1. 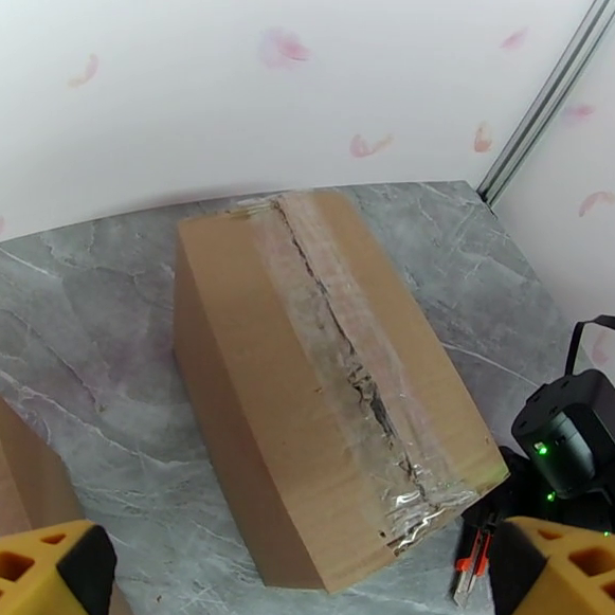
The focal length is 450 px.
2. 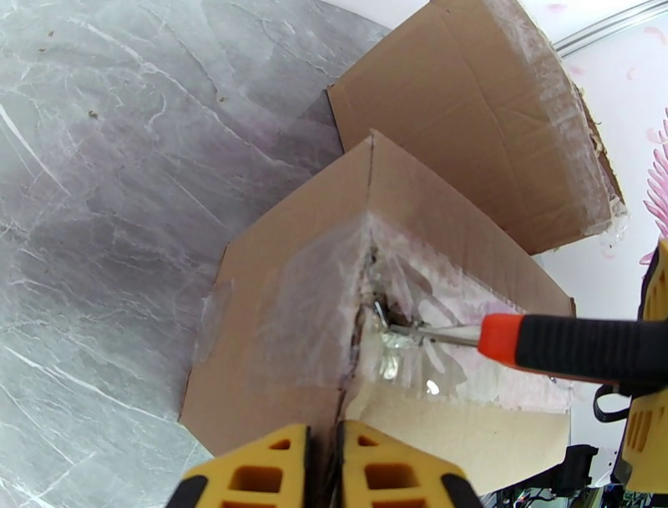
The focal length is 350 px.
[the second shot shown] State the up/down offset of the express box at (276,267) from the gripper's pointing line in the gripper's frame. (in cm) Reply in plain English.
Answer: To bring the jaws onto the express box at (276,267) vertically in the wrist view, the gripper should travel 1.5 cm up.
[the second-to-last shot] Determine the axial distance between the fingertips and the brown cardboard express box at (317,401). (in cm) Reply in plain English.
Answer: The fingertips would draw level with the brown cardboard express box at (317,401) after a forward move of 12.7 cm.
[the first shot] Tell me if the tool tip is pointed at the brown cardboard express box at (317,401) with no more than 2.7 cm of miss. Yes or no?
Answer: No
